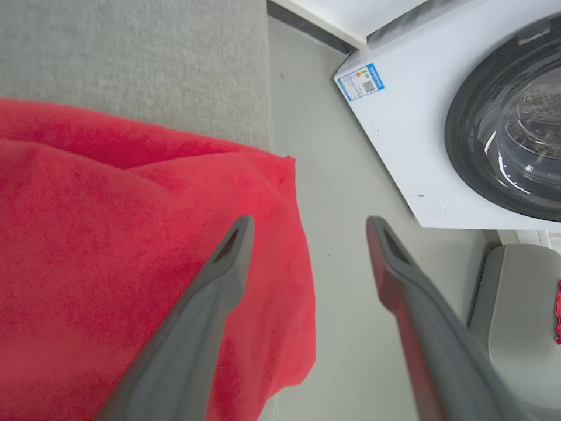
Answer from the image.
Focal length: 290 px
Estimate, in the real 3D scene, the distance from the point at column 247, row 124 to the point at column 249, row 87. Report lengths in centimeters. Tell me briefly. About 2.8 cm.
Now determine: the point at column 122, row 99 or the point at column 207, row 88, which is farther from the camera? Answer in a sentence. The point at column 207, row 88 is further.
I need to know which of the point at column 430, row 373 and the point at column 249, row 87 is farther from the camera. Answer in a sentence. The point at column 249, row 87 is farther.
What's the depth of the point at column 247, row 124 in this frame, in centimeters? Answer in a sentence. It's roughly 19.6 cm from the lens.
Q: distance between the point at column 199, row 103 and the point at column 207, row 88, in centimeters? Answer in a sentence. That's roughly 1.3 cm.
